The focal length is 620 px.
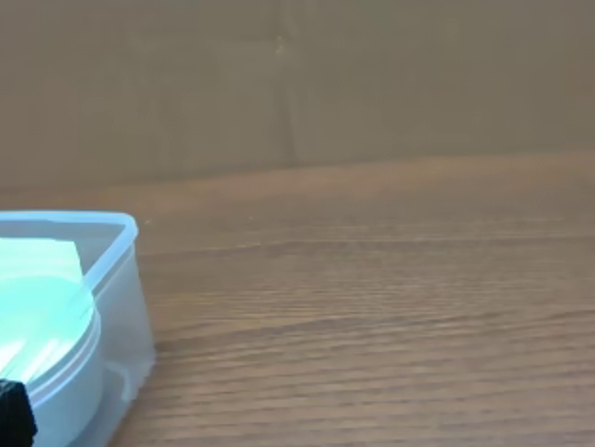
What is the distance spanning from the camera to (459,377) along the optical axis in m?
0.353

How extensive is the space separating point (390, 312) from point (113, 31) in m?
0.388

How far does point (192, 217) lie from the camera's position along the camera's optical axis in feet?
1.889

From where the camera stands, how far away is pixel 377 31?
560 millimetres

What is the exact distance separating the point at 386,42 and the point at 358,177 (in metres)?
0.131

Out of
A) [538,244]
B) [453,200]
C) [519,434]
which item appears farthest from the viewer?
[453,200]

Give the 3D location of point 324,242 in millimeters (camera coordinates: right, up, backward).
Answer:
(22, -15, -505)

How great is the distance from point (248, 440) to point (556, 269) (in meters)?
0.241

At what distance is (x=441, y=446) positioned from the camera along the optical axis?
315 millimetres

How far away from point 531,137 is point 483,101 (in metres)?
0.061

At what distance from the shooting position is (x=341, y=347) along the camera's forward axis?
0.390m

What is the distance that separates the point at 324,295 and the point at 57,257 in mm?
178

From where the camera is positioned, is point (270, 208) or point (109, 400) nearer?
point (109, 400)

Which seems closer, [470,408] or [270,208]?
[470,408]

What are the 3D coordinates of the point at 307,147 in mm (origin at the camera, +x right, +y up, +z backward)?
(10, 78, -627)

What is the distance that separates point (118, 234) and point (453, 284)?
0.225m

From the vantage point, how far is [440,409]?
0.334 m

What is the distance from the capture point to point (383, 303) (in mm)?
423

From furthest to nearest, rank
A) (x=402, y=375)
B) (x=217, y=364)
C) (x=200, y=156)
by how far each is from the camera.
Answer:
(x=200, y=156) → (x=217, y=364) → (x=402, y=375)

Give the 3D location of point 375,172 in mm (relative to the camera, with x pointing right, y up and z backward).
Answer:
(77, 51, -604)

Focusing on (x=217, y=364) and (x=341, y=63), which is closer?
(x=217, y=364)

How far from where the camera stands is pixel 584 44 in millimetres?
540

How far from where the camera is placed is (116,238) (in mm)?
342
